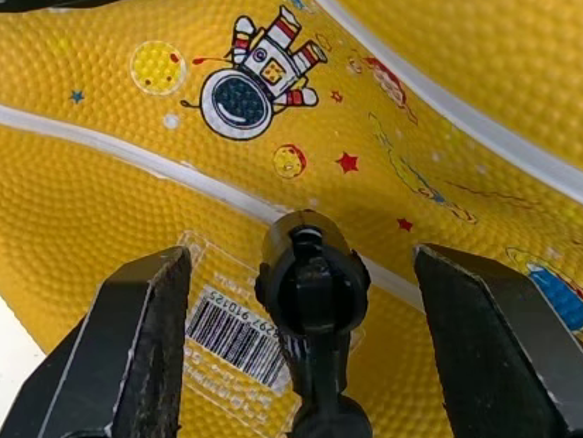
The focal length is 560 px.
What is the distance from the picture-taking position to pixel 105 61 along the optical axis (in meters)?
0.12

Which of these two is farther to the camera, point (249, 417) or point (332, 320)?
point (249, 417)

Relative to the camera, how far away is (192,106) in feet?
0.41

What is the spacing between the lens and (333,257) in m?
0.09

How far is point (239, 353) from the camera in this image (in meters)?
0.13

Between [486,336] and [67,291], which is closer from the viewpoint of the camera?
[486,336]

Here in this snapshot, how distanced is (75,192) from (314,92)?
6.1 cm

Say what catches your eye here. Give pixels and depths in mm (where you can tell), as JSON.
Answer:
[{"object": "black needle fitting", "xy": [312, 296]}, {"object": "ball", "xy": [475, 48], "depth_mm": 79}]

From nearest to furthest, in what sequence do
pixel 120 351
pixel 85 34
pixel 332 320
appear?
pixel 120 351 → pixel 332 320 → pixel 85 34

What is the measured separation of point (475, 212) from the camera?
4.26 inches

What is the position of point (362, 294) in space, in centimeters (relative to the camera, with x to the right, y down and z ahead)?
(1.1, 1.2, 8.8)

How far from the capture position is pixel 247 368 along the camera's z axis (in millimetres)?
130

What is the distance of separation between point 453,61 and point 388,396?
0.224ft

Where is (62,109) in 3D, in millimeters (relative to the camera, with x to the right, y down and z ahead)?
(-51, -25, 120)

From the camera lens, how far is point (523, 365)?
66 millimetres

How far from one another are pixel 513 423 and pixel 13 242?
110 millimetres

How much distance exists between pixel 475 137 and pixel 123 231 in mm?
82

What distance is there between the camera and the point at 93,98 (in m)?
0.12
